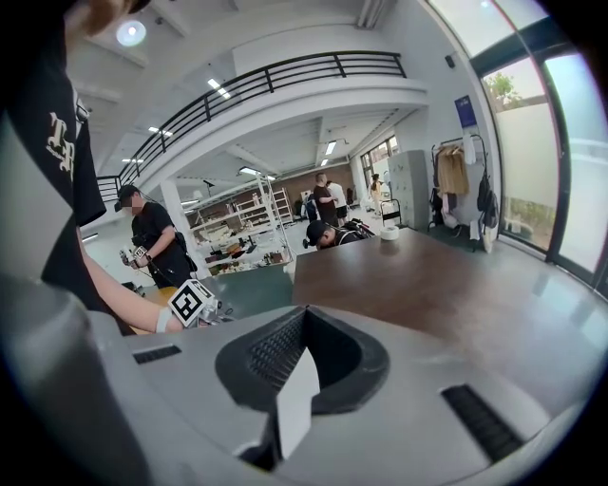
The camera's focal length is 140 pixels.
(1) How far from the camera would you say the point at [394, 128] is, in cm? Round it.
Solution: The camera is 287 cm from the point at [394, 128].
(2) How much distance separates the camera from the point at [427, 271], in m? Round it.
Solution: Somewhere near 0.47 m.
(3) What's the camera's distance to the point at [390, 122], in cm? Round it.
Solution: It's 279 cm away.
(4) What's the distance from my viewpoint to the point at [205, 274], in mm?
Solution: The point at [205, 274] sits about 3023 mm away.
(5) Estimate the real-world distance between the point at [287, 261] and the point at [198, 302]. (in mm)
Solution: approx 2667 mm
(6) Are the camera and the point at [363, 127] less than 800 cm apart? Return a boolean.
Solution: True
